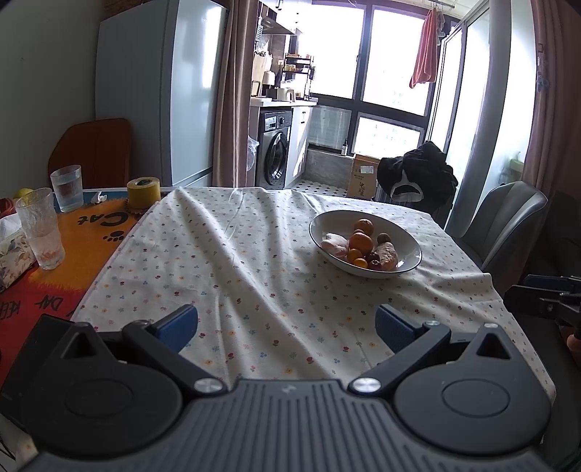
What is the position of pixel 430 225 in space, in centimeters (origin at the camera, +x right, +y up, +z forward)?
(37.6, 4.4, 63.6)

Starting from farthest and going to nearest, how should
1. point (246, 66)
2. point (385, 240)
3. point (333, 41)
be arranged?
point (333, 41), point (246, 66), point (385, 240)

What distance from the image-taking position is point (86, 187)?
89.9 cm

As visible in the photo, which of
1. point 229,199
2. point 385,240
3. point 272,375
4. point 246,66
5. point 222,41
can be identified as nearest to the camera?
point 272,375

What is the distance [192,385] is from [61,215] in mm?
672

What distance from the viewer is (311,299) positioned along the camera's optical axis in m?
0.37

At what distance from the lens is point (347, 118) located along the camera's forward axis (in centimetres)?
271.9

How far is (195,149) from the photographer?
112.9 centimetres

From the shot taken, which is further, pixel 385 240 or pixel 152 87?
pixel 152 87

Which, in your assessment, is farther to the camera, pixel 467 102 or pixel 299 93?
pixel 299 93

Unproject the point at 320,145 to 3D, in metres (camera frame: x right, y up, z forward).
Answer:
(0.382, 1.121, 2.981)

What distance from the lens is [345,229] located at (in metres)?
0.52

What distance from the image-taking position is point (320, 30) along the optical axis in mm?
2280

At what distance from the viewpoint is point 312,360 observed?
0.892 ft

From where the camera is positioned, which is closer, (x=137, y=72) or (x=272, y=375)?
(x=272, y=375)

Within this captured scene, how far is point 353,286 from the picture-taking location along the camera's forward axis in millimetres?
398

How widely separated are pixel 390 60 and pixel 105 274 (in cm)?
300.0

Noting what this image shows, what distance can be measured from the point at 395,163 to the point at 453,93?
41.85 inches

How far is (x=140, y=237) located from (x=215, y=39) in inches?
42.05

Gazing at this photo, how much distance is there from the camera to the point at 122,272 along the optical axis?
0.35 meters

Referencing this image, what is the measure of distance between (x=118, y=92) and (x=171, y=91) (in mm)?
321

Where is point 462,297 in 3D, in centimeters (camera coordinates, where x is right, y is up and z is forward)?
(30.9, -9.7, 39.5)

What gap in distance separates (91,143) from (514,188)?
77.59 inches
